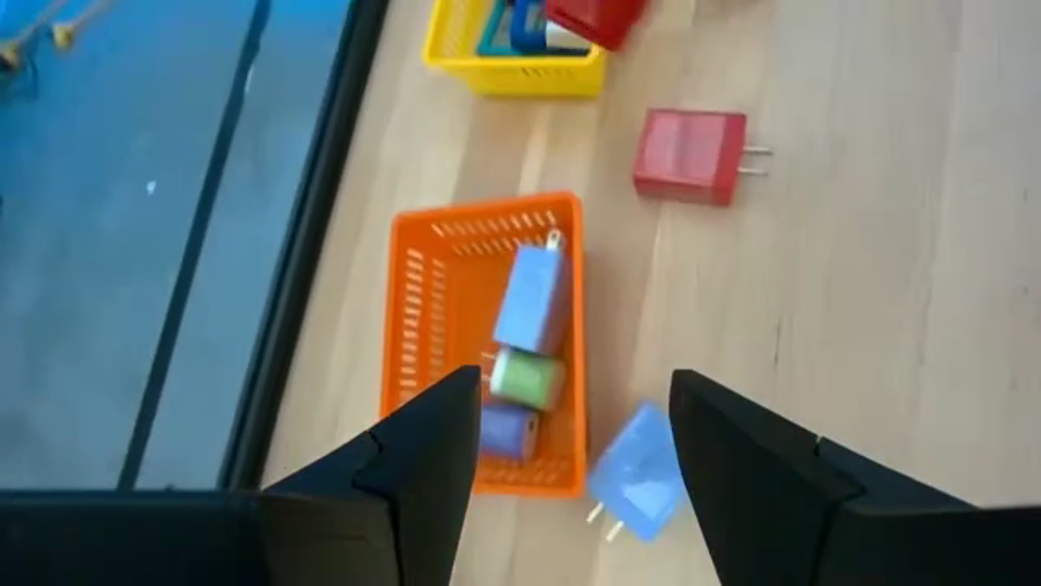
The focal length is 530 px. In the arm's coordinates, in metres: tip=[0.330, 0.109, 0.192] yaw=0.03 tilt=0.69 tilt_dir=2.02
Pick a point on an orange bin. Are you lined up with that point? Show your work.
Orange bin: pixel (426, 310)
Where the gripper would land if lowered vertically: (655, 421)
Error right in the picture ≈ -0.133 m
Error up in the picture ≈ 0.069 m
Picture right, in the arm's axes = (cos(yaw), sin(yaw)) = (cos(0.03), sin(0.03)) = (1.000, 0.030)
Picture up, in the arm's axes = (-sin(yaw), cos(yaw)) = (-0.030, 1.000)
Move = error right · picture right + error up · picture up = -0.133 · (1.000, 0.030) + 0.069 · (-0.030, 1.000) = (-0.135, 0.065) m
New position = tip + move = (0.330, 0.109) + (-0.135, 0.065) = (0.195, 0.174) m
Distance to move = √((-0.135)² + 0.065²) = 0.150 m
Lined up (within 0.02 m)? 0.150 ≥ 0.02, so no
